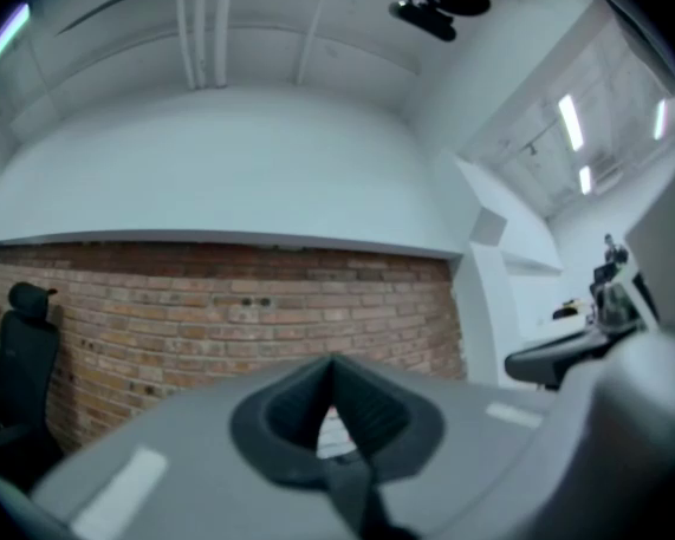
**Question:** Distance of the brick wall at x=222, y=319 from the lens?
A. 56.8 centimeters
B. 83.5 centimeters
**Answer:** A

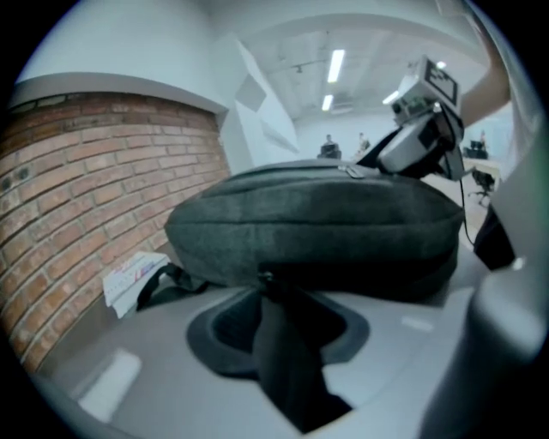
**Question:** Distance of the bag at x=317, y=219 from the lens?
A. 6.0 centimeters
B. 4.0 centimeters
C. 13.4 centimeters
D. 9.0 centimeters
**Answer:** D

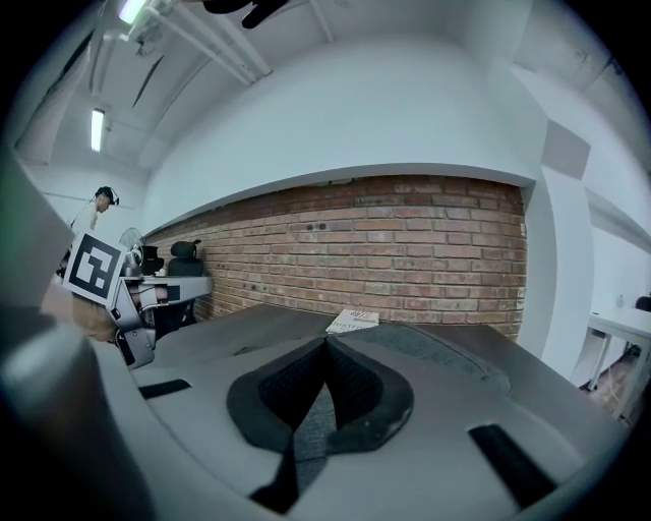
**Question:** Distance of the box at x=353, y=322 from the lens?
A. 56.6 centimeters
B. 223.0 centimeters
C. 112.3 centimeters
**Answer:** A

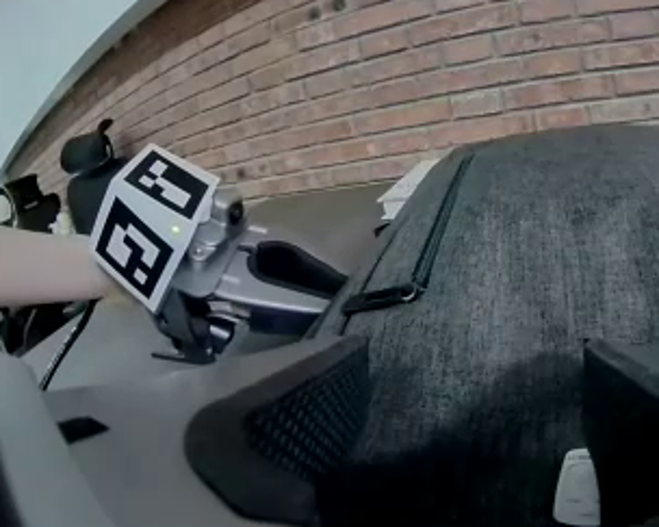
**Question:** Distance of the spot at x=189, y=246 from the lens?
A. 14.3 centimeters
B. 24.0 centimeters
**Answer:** B

